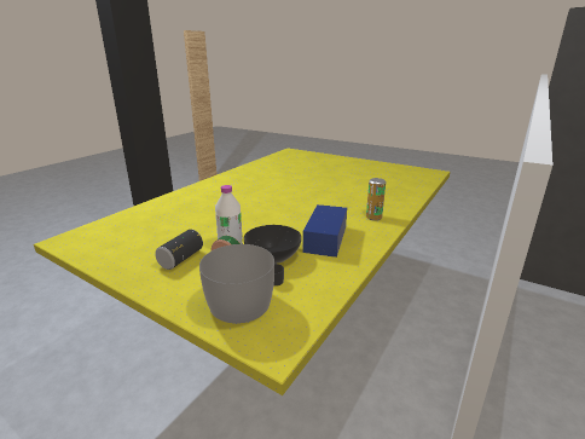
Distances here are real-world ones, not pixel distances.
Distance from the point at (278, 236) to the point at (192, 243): 24.5 cm
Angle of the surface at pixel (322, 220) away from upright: 90 deg
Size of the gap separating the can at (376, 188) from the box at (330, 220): 9.9 cm
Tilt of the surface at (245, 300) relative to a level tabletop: 85 deg
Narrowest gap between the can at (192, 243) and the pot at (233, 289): 14.1 cm
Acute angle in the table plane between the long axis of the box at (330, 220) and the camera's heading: 15 deg
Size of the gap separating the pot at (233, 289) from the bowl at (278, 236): 6.1 cm
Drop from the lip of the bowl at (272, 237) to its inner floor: 5.4 cm
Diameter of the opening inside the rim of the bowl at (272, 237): 15.3 cm
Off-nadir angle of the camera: 65 deg
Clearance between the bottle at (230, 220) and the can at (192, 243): 4.3 cm
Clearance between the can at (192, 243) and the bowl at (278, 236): 11.9 cm
